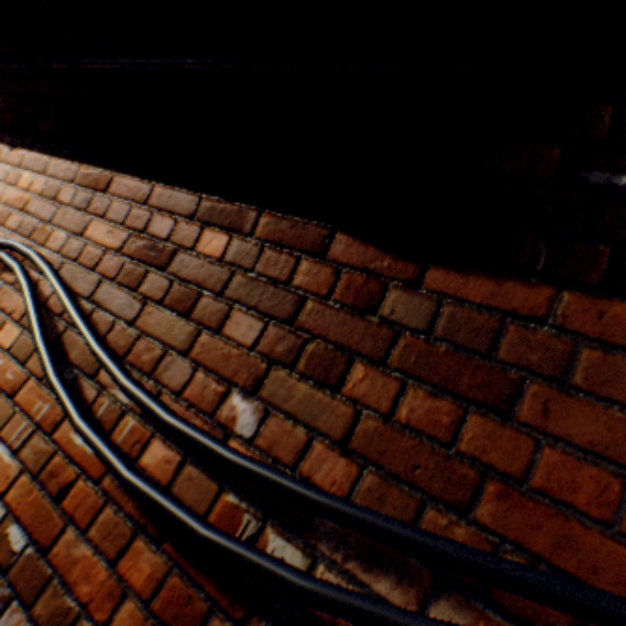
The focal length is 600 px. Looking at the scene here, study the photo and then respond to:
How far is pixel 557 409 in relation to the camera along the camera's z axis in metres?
1.02

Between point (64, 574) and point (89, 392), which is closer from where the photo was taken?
point (64, 574)

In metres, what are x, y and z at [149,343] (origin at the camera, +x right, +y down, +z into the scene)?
(-0.45, 0.08, 1.86)

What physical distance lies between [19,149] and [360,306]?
249cm

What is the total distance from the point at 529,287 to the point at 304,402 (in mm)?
572

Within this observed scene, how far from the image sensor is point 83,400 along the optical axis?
75.1 inches

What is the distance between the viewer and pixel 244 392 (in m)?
1.53

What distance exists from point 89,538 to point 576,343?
4.02 feet

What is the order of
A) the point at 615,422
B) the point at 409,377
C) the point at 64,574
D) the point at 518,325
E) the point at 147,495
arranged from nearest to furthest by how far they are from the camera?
the point at 615,422
the point at 518,325
the point at 409,377
the point at 147,495
the point at 64,574

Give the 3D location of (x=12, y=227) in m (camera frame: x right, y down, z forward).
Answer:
(-1.27, -0.39, 2.87)

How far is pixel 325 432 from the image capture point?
133 centimetres

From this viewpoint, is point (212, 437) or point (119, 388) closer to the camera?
point (212, 437)

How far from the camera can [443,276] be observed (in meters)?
1.27

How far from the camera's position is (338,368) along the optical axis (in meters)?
1.38

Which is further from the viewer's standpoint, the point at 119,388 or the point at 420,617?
the point at 119,388

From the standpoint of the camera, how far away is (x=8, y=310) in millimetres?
2485

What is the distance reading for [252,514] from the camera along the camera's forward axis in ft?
4.40

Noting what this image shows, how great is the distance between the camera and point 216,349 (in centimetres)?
167

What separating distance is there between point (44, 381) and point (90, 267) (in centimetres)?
43

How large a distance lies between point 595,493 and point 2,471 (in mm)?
1658

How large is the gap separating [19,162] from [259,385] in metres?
2.25

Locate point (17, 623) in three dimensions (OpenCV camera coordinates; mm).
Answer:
(-643, 692, 1569)

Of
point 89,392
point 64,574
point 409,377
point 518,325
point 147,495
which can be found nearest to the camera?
point 518,325
